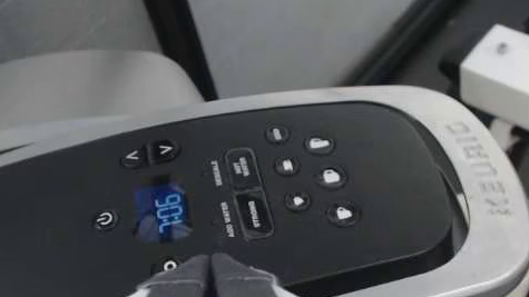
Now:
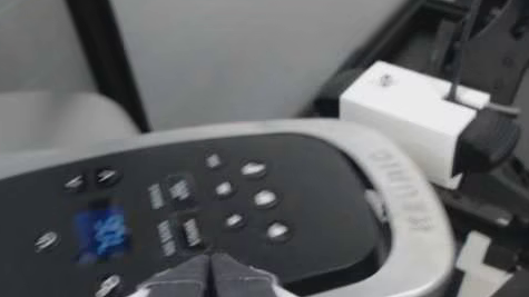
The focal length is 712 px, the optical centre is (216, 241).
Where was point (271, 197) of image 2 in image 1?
[337, 176]
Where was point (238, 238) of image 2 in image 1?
[302, 221]
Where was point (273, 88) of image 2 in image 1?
[338, 31]
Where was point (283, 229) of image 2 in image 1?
[350, 212]
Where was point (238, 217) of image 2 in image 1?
[303, 198]
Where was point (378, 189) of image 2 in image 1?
[453, 167]
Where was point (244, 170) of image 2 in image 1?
[309, 146]
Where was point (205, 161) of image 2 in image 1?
[268, 135]
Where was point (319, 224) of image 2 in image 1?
[388, 206]
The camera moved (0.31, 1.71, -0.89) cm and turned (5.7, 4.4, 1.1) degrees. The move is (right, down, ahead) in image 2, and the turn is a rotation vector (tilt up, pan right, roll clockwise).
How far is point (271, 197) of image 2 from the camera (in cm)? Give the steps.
In image 1: (337, 176)
Lens distortion: small
Without the rotation = (337, 176) rotated by (-5.7, -4.4, -1.1) degrees = (280, 246)
Disparity in y = 246 − 197 = 49 px
Pixels from centre = 246 − 241 = 5 px
Depth = (focal length × move down − pixels from centre × move ahead) / disparity = (712 × 1.71 − 5 × (-0.89)) / 49 = (1217.52 − (-4.45)) / 49 = 1221.97 / 49 = 24.9 cm
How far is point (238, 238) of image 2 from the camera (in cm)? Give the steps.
In image 1: (302, 221)
Lens distortion: small
Without the rotation = (302, 221) rotated by (-5.7, -4.4, -1.1) degrees = (247, 291)
Disparity in y = 291 − 238 = 53 px
Pixels from centre = 291 − 241 = 50 px
Depth = (focal length × move down − pixels from centre × move ahead) / disparity = (712 × 1.71 − 50 × (-0.89)) / 53 = (1217.52 − (-44.5)) / 53 = 1262.02 / 53 = 23.8 cm
